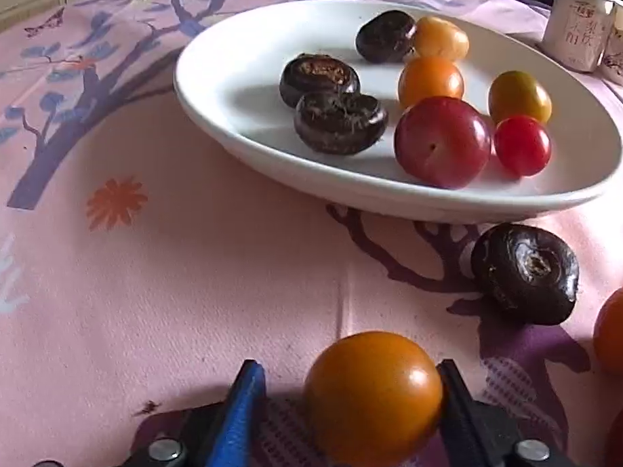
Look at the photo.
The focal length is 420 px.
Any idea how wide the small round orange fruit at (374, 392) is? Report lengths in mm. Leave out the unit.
36
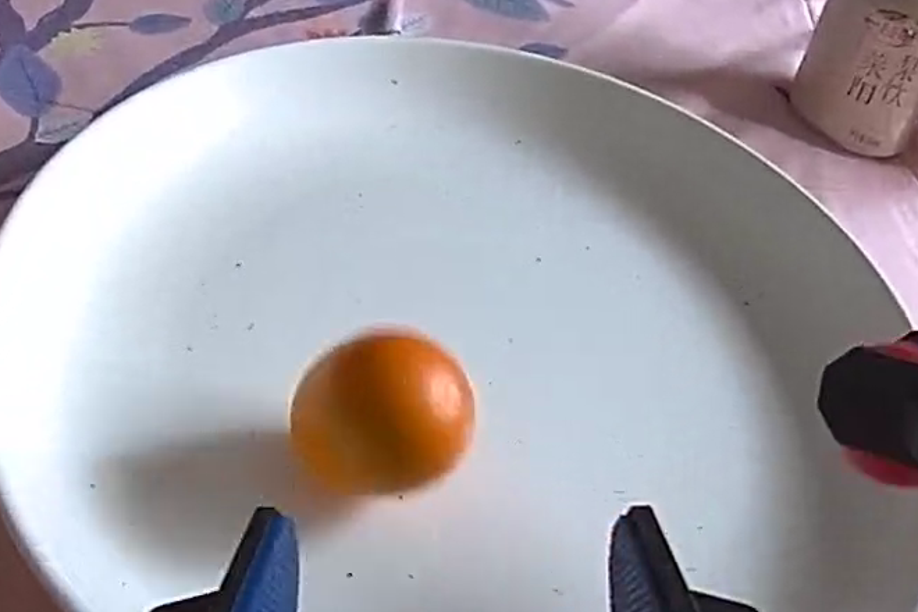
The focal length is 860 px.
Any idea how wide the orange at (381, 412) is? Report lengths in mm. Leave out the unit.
39
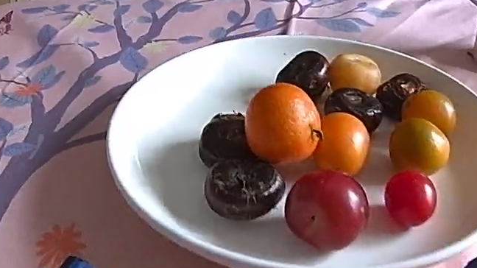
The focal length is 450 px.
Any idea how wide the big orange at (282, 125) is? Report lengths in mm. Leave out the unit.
41
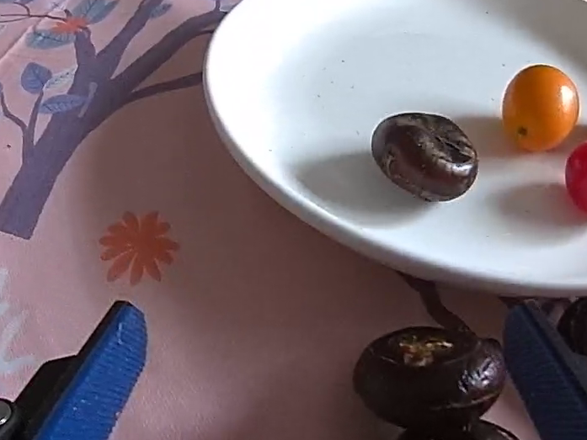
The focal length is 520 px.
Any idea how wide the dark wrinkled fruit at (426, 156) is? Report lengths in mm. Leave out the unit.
41
